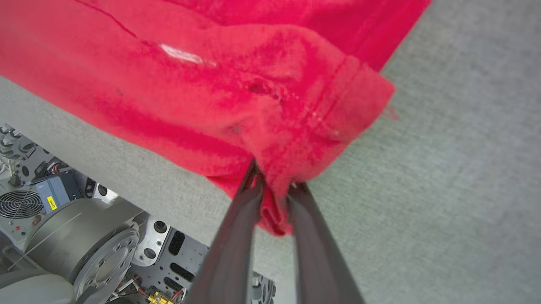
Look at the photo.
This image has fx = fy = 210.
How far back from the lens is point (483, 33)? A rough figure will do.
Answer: 0.08 metres
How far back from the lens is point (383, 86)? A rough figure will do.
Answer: 0.09 metres
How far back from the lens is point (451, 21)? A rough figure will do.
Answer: 0.08 metres
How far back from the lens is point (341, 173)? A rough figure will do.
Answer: 0.11 metres
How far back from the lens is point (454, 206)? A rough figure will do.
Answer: 0.10 metres
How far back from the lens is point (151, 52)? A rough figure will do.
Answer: 0.10 metres
